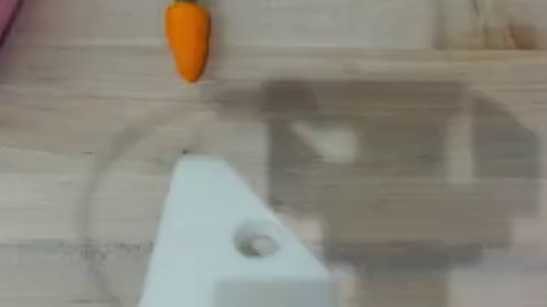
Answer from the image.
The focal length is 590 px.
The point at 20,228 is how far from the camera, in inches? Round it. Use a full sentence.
The point at 20,228 appears at a camera distance of 17 in.

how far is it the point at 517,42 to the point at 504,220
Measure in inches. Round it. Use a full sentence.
As the crow flies, the point at 517,42 to the point at 504,220 is 5 in.

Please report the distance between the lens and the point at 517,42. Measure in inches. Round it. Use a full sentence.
The point at 517,42 appears at a camera distance of 16 in.

